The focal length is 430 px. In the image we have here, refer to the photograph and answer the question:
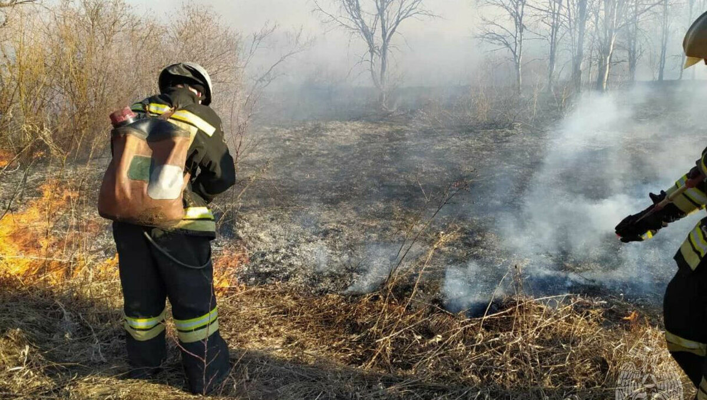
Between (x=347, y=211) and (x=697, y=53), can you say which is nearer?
(x=697, y=53)

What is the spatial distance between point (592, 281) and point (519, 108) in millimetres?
9205

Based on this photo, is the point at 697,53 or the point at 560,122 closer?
the point at 697,53

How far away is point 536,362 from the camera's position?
8.96ft

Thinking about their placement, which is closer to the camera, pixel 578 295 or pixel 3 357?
pixel 3 357

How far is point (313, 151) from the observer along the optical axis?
358 inches

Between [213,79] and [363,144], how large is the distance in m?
3.39

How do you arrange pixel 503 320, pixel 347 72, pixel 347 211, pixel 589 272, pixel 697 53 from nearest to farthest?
pixel 697 53 → pixel 503 320 → pixel 589 272 → pixel 347 211 → pixel 347 72

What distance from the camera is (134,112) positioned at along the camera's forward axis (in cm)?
237

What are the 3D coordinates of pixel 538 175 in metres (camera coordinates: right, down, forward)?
(2.86, -0.38, 6.69)

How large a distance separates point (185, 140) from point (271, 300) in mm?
1965

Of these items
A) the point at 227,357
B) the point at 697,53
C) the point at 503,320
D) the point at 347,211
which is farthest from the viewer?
the point at 347,211

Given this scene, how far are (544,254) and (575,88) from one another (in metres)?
10.9

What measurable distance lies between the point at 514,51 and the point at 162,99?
50.7 feet

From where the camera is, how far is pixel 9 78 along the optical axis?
206 inches

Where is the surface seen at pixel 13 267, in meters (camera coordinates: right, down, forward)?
(-2.97, 0.59, 3.80)

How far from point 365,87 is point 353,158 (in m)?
14.9

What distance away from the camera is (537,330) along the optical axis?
9.94 feet

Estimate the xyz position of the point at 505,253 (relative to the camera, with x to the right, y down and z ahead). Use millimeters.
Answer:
(1544, 546, 4398)

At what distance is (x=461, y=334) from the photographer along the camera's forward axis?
3035 millimetres

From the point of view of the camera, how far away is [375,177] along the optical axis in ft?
23.4

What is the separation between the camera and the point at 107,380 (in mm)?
2465

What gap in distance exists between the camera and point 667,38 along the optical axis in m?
24.1
